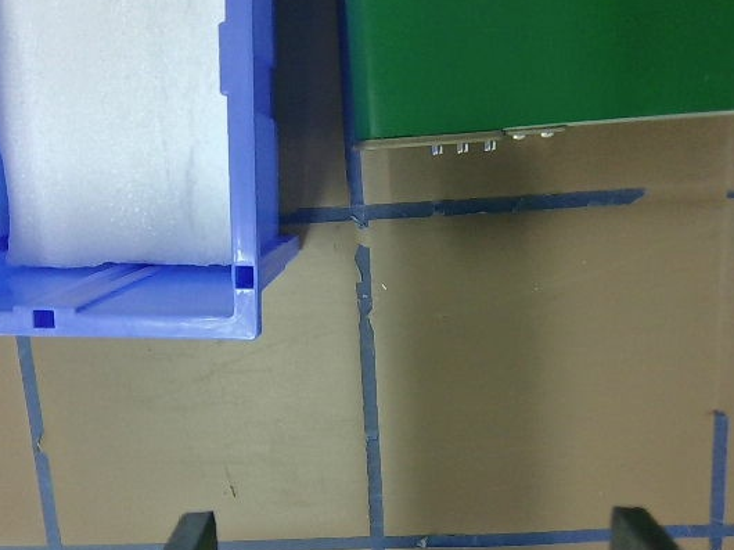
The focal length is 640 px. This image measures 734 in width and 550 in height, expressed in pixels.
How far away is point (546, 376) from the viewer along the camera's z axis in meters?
0.439

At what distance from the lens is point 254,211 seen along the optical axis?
0.287 m

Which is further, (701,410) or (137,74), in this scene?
(701,410)

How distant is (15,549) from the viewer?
0.472m

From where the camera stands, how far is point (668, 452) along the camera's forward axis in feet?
1.463

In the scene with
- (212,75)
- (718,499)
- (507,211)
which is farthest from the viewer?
(718,499)

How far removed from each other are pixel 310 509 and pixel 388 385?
10.9 cm

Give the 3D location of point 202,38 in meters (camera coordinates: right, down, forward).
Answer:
(-0.096, -0.139, 0.380)

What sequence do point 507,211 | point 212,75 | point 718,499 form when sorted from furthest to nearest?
point 718,499 > point 507,211 > point 212,75

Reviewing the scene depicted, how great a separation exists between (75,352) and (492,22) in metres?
0.344

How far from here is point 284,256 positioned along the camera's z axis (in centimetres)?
36.5

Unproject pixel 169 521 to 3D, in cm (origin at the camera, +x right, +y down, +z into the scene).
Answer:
(-14.5, 18.1, 46.5)

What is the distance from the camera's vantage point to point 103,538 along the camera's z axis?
1.538 feet

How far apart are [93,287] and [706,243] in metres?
0.379

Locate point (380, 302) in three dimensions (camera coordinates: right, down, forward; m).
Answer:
(0.009, 0.019, 0.435)

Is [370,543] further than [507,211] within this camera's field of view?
Yes

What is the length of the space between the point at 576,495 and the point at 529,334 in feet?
0.405

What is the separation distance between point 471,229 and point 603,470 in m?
0.195

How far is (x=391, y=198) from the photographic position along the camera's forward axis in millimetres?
423

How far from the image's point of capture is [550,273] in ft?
1.405

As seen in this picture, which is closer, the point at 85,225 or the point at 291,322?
the point at 85,225

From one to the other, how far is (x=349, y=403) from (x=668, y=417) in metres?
0.220

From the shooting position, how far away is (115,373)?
0.448 meters
